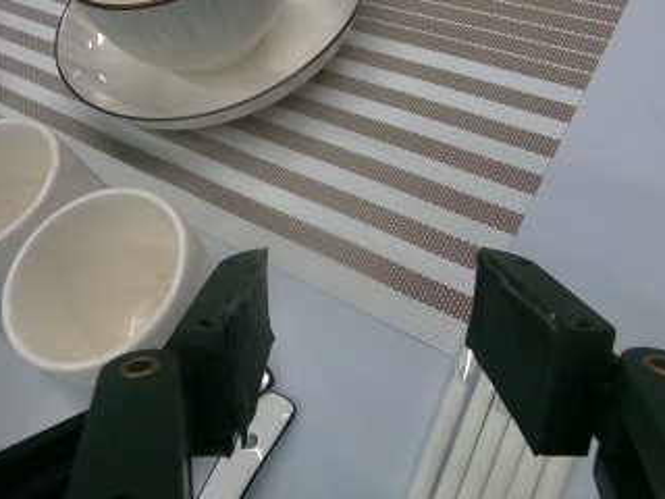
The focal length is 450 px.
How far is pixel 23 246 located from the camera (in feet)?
0.483

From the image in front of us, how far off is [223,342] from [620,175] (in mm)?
201

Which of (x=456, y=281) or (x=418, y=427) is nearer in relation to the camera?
(x=418, y=427)

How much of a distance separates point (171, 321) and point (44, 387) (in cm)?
11.1

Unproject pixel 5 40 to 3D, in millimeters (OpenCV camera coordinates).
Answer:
(-235, -150, 320)

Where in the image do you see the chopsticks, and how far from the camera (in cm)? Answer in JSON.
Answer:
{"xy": [470, 445], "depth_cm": 16.0}

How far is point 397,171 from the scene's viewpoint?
8.64 inches

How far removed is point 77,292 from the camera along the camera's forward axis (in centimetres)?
16.4

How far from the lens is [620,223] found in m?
0.191

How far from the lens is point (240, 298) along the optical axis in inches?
3.18

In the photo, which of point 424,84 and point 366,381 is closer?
point 366,381

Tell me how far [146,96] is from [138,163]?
0.137 feet

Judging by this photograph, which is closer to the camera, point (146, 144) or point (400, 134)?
point (400, 134)

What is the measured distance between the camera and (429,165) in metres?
0.218

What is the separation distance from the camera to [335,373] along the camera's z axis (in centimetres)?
18.2

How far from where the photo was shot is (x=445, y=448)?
0.527 ft

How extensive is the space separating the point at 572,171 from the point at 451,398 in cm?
11.8

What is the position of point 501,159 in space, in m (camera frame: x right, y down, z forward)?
(0.080, -0.043, 0.214)
